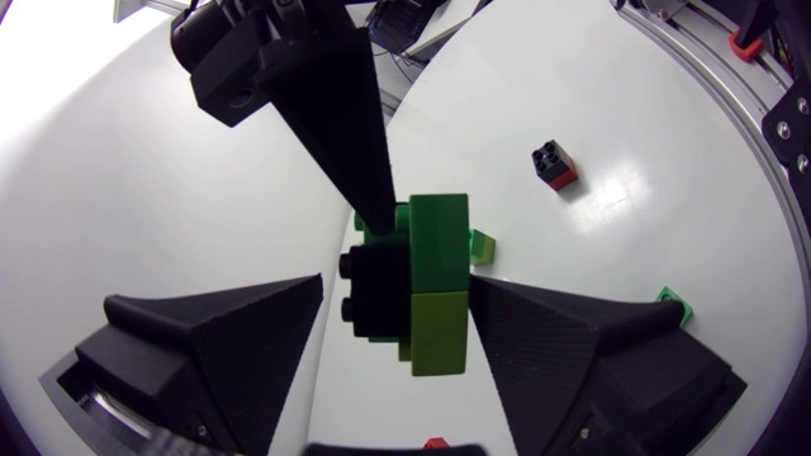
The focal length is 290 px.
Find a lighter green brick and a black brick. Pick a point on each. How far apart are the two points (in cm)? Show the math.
Lighter green brick: pixel (440, 332), depth ≈ 8.7 cm
Black brick: pixel (374, 294), depth ≈ 9.0 cm
Difference in the image plane ≈ 2.5 cm
Depth difference = 9.0 − 8.7 = 0.3 cm
Straight-line distance = √(difference in the image plane² + depth difference²) = √(2.5² + 0.3²) = 2.5 cm
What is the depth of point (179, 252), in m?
0.597
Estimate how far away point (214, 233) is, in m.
0.679
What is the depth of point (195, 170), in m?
0.713
